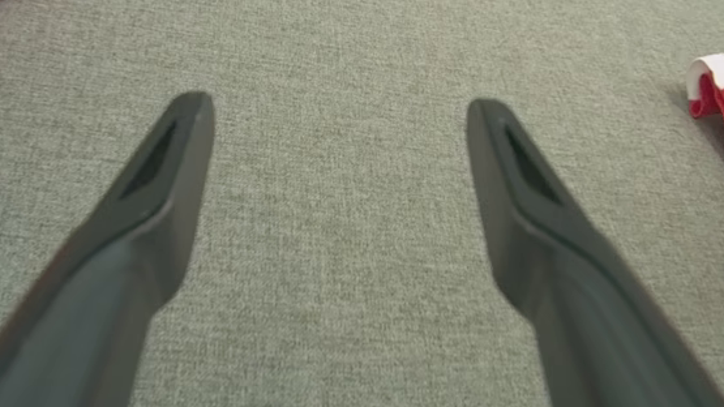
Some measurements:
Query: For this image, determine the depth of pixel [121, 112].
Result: 191 millimeters
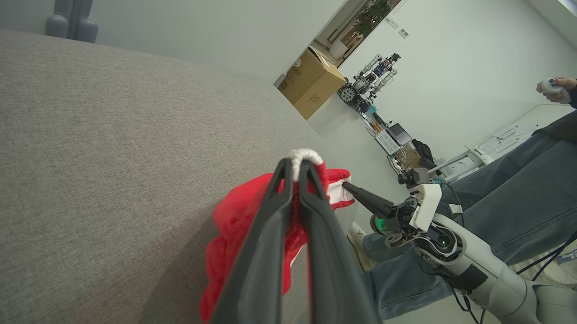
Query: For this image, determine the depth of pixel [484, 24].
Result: 2555 millimeters
